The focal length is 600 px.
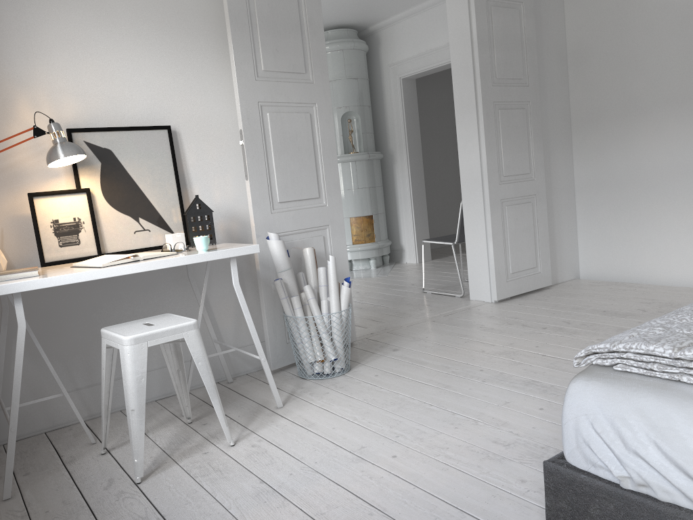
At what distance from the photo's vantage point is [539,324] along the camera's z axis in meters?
3.81

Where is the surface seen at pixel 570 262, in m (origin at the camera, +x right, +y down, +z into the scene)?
(1.91, 0.04, 5.11)

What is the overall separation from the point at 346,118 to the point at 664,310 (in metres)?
4.14

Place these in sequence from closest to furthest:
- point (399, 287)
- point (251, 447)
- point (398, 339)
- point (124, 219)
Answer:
point (251, 447) < point (124, 219) < point (398, 339) < point (399, 287)

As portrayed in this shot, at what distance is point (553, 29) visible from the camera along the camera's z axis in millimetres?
4866

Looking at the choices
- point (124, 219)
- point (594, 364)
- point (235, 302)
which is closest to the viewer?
point (594, 364)

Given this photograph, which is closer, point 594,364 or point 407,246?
point 594,364

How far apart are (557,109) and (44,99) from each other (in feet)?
12.6

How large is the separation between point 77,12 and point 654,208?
4094mm

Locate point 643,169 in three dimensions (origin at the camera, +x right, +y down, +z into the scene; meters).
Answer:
(2.28, -0.68, 4.61)

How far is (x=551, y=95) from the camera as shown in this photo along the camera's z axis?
4.89m

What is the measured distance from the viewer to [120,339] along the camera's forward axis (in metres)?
2.23

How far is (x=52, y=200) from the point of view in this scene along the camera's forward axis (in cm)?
272

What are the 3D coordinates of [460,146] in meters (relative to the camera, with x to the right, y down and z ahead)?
(0.87, -0.85, 4.58)

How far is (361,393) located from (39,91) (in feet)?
6.74

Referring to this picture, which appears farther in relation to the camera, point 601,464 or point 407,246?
point 407,246

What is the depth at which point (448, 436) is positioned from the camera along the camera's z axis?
2.31m

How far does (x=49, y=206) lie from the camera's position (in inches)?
107

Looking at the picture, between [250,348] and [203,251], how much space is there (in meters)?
0.99

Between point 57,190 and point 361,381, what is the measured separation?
171 cm

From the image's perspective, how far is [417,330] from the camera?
3982 millimetres

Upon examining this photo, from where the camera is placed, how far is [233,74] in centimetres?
315
